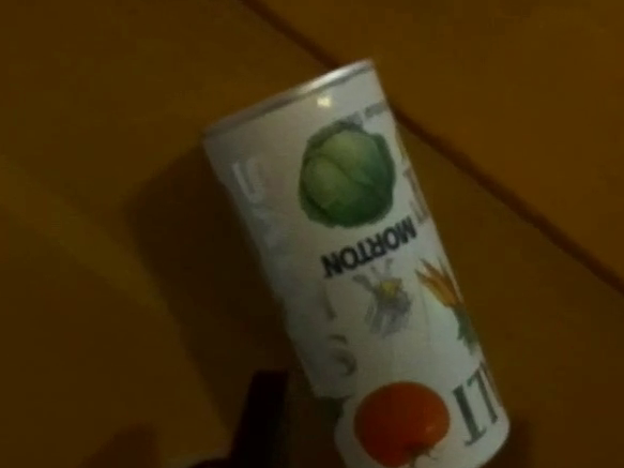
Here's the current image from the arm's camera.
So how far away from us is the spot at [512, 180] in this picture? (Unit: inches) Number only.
7.5
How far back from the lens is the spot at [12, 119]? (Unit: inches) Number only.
8.4
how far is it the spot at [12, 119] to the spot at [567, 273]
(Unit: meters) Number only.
0.149
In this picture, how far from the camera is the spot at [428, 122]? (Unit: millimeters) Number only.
192
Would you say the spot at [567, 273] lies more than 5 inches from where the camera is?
yes
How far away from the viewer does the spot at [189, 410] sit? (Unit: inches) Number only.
8.8
